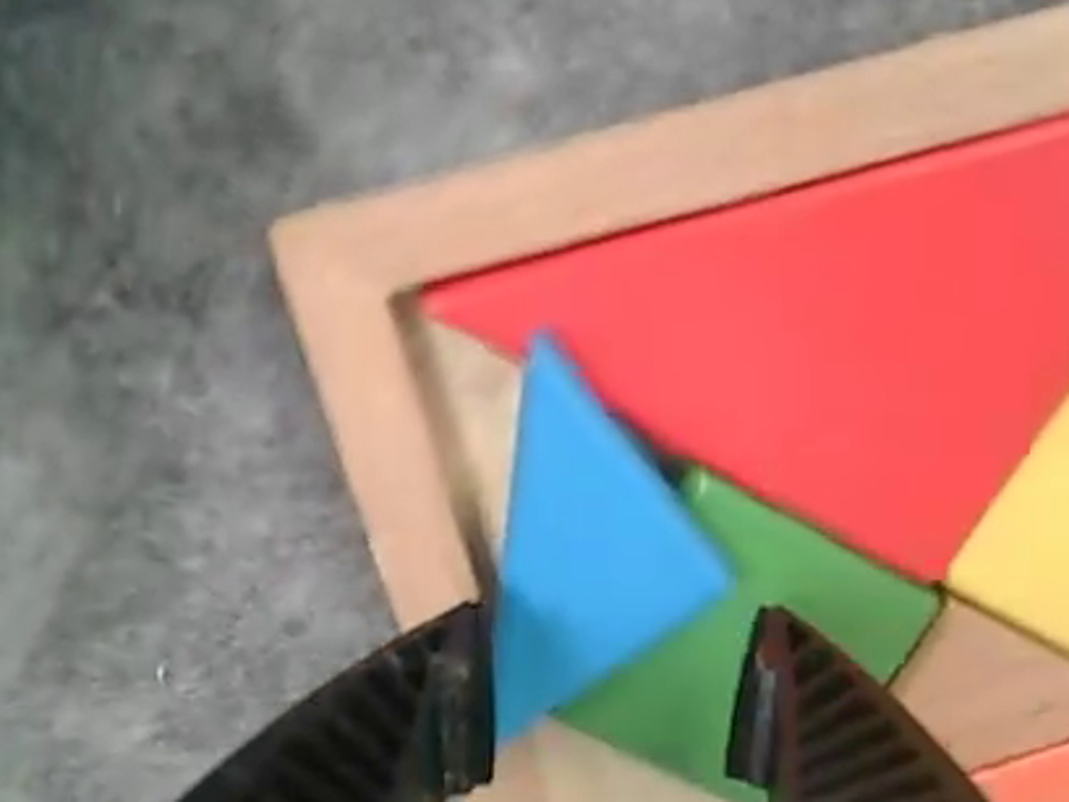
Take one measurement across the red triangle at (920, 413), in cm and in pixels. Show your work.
Real span ≈ 4.8 cm
Opposite edges: (856, 173), (957, 549)
Span in the image = √((957 - 856)² + (549 - 173)²) = 389 px
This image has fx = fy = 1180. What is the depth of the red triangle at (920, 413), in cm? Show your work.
Depth = focal length × real span / span in the image = 1180 × 4.8 / 389 = 14.6 cm
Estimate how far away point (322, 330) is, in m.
0.126
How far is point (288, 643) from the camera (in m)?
0.148
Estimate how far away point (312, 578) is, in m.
0.146
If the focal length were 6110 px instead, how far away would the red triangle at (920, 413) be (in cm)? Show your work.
Depth = focal length × real span / span in the image = 6110 × 4.8 / 389 = 75.4 cm
